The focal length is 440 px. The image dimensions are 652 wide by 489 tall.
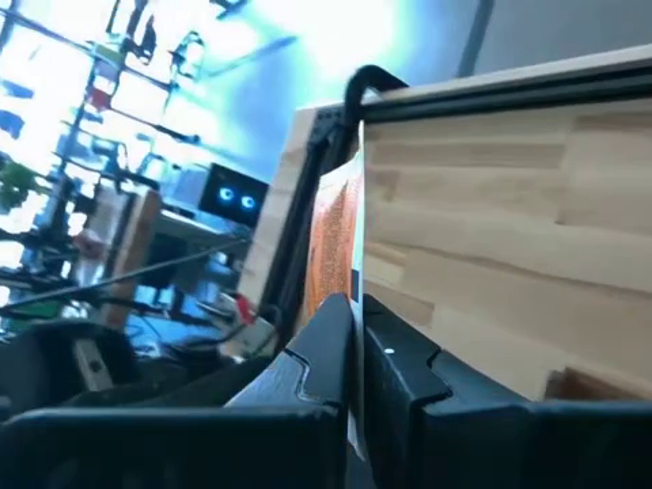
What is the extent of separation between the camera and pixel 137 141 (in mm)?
3852

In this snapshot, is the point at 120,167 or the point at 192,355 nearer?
the point at 192,355

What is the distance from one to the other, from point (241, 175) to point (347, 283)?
86.79 inches

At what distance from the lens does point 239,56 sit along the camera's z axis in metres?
3.60

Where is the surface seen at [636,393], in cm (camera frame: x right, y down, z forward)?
(18.6, 8.9, 26.7)

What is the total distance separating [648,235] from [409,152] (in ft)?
0.82

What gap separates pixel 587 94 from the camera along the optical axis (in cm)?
33.2

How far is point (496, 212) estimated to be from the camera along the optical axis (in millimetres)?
379

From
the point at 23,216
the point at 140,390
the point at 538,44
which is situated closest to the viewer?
the point at 140,390

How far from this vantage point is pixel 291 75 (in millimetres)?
2754

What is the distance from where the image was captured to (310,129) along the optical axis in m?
0.66

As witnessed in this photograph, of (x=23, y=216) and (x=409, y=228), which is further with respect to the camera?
(x=23, y=216)

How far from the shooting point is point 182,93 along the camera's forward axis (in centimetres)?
407.9

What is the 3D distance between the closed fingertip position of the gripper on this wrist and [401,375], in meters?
0.04

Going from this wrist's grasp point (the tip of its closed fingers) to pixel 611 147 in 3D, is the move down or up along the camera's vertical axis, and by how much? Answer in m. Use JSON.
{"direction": "up", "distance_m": 0.087}

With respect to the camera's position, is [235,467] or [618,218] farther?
[618,218]

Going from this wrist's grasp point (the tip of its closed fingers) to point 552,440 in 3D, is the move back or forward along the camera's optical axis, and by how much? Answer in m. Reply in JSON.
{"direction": "back", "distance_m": 0.074}

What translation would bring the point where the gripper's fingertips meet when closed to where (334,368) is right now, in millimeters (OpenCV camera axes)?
(-7, 1, -41)

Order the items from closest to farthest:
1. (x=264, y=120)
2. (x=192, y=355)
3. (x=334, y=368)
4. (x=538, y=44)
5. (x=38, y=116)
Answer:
(x=334, y=368), (x=192, y=355), (x=538, y=44), (x=264, y=120), (x=38, y=116)

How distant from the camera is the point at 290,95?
2.69 metres

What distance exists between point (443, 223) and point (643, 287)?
17.4cm

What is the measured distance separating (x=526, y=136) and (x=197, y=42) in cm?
433.1

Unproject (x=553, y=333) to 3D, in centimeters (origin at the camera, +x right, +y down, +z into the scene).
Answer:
(16.0, 6.3, 31.5)

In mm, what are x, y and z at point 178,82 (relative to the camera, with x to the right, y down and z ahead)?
(-1331, -1464, 3964)

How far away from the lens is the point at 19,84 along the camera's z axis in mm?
3525

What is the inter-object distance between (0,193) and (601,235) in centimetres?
386.3

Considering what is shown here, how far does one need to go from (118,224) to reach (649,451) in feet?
5.87
